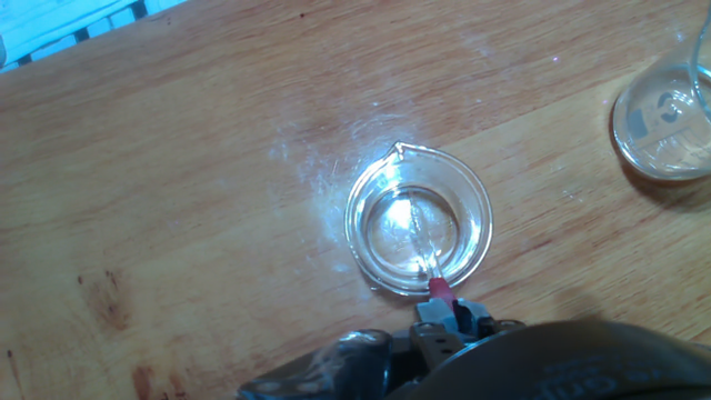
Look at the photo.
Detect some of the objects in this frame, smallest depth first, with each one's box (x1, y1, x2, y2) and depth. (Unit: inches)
1. clear glass beaker: [612, 13, 711, 180]; 10.8 in
2. clear glass beaker: [344, 142, 492, 296]; 13.0 in

